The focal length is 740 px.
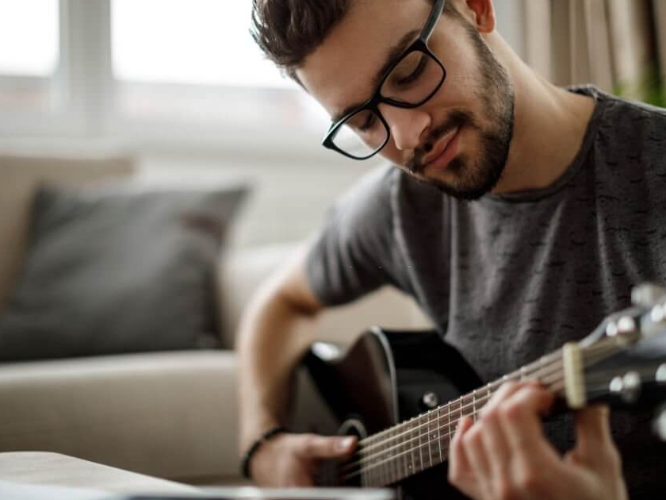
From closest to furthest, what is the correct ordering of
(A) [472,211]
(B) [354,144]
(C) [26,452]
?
(C) [26,452] < (A) [472,211] < (B) [354,144]

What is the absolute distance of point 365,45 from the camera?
90 cm

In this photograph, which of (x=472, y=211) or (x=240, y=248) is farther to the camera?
(x=240, y=248)

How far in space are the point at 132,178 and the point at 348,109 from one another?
1330 millimetres

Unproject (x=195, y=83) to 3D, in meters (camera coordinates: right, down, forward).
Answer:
(-0.53, -0.64, 2.84)

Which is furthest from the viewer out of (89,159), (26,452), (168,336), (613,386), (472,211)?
(89,159)

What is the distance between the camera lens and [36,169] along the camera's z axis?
203cm

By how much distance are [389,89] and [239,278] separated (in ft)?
3.30

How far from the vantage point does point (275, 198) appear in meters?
2.71

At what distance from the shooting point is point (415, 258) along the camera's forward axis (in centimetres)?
114

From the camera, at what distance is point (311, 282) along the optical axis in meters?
1.41

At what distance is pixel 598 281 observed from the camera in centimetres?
89

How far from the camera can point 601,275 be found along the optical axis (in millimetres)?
887

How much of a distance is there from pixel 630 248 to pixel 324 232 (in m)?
0.65

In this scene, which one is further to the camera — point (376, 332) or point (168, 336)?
point (168, 336)

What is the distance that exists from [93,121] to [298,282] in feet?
5.15

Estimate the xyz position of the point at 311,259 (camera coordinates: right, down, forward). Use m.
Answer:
(-0.04, 0.02, 1.41)

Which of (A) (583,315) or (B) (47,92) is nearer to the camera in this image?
(A) (583,315)

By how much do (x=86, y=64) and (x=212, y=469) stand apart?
6.07 ft

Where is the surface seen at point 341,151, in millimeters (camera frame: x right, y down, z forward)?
(11, -133, 994)

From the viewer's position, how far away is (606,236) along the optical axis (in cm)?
88

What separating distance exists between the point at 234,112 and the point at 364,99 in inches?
80.2

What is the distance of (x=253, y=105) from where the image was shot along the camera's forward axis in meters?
2.91
